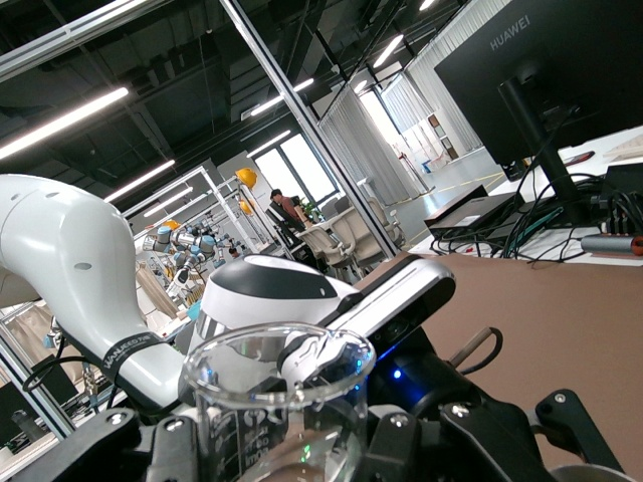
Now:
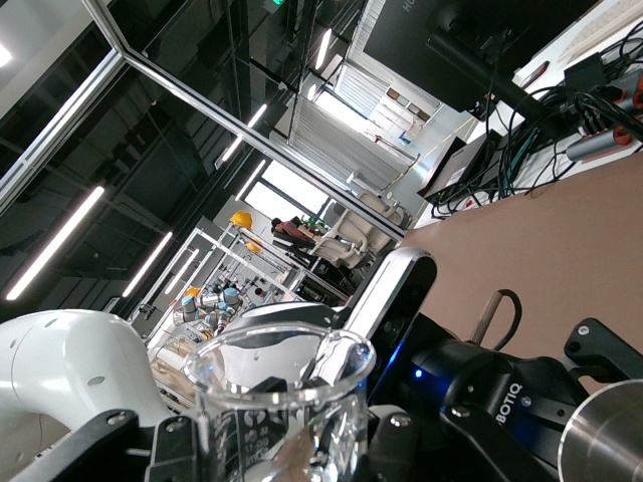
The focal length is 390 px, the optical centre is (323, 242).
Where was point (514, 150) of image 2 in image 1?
[533, 219]
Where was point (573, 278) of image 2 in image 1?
[544, 354]
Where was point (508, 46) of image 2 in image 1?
[569, 122]
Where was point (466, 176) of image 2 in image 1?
[478, 224]
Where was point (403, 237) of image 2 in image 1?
[394, 255]
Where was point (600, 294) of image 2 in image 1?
[565, 378]
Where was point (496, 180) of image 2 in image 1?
[505, 239]
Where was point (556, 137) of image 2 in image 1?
[576, 222]
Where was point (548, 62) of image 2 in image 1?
[593, 153]
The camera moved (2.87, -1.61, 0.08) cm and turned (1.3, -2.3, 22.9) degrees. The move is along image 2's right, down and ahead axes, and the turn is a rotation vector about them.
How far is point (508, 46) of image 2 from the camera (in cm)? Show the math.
In image 1: (569, 122)
Lens distortion: small
Without the rotation = (569, 122) rotated by (-1.3, 2.3, -22.9) degrees = (522, 38)
Disparity in x = 522 − 508 = 14 px
Pixels from centre = 522 − 323 = 199 px
Depth = (focal length × move right − pixels from centre × move ahead) ÷ disparity = (390 × 2.87 − 199 × 0.08) ÷ 14 = (1119.3 − 15.92) ÷ 14 = 1103.38 ÷ 14 = 78.8 cm
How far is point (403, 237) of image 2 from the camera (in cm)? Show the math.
In image 1: (394, 255)
Lens distortion: small
Without the rotation = (394, 255) rotated by (-1.3, 2.3, -22.9) degrees = (411, 232)
Disparity in x = 411 − 403 = 8 px, too small to triangulate
Depth by eye ≈ 136.4 cm
